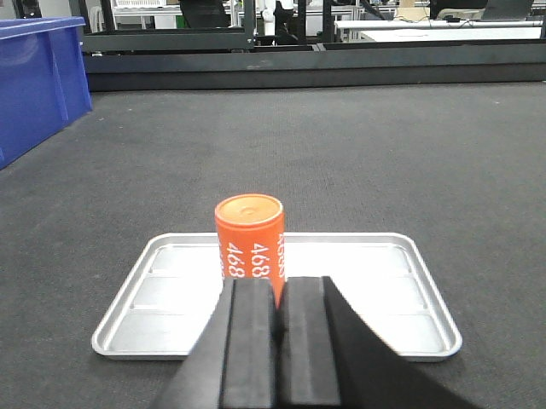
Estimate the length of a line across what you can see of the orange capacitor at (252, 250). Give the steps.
Real span ≈ 4.3 cm
Edges: (219, 250), (283, 250)
Span in pixels = 283 - 219 = 64 px
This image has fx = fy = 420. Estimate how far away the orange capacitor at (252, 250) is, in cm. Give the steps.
Depth = focal length × real span / span in pixels = 420 × 4.3 / 64 = 28.2 cm
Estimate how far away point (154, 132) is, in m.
0.702
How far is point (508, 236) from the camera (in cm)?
39.2
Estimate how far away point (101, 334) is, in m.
0.280
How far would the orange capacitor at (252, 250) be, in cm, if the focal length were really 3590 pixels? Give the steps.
Depth = focal length × real span / span in pixels = 3590 × 4.3 / 64 = 241.2 cm
